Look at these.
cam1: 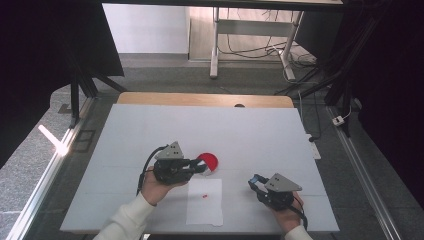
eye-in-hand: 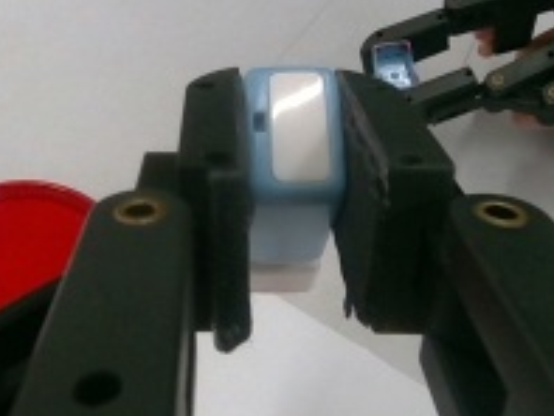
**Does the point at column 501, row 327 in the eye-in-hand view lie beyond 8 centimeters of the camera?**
nope

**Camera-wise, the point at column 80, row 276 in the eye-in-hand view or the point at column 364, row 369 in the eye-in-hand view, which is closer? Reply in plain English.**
Closer: the point at column 80, row 276 in the eye-in-hand view

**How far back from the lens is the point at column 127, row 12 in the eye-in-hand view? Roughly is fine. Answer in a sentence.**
Its depth is about 33 centimeters.

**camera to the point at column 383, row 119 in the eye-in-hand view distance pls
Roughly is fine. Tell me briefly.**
Somewhere near 10 centimeters.

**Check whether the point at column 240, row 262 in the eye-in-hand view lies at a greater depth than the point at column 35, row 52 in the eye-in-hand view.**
nope

